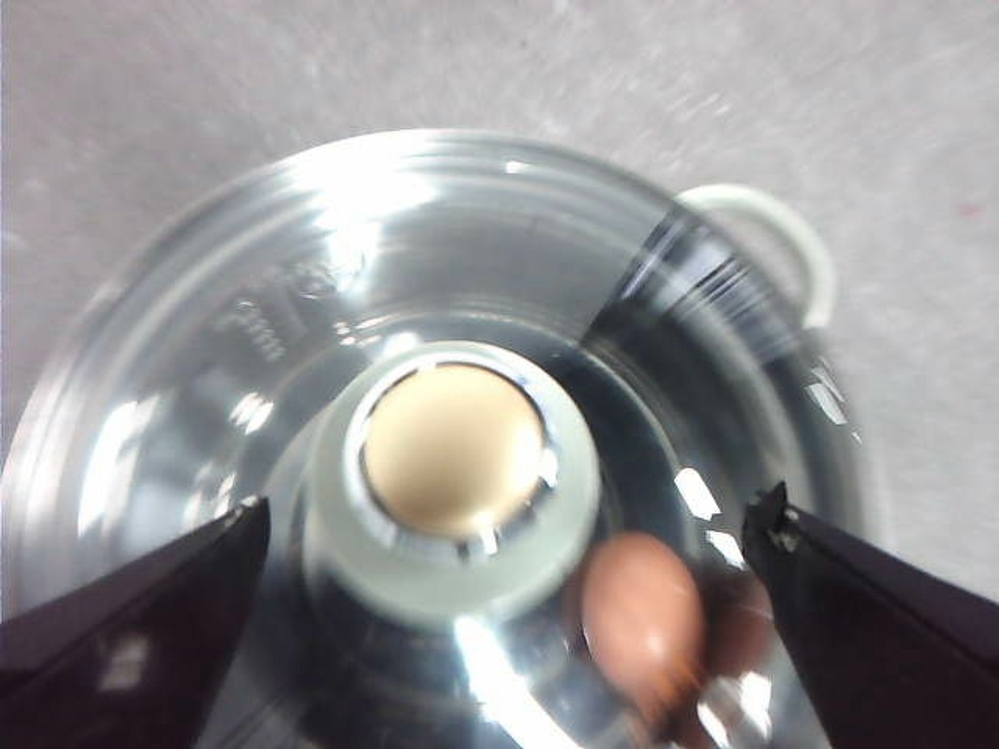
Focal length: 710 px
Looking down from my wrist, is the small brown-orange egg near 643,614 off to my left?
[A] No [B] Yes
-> [A]
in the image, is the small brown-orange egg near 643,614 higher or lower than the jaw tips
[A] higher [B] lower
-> [B]
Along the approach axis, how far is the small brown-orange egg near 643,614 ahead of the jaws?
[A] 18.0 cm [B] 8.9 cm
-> [B]
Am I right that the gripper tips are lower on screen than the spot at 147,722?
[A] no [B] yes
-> [A]
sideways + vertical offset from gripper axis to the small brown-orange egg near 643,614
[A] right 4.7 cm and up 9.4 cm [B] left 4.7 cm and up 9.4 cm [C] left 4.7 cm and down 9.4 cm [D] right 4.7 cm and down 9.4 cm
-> [D]
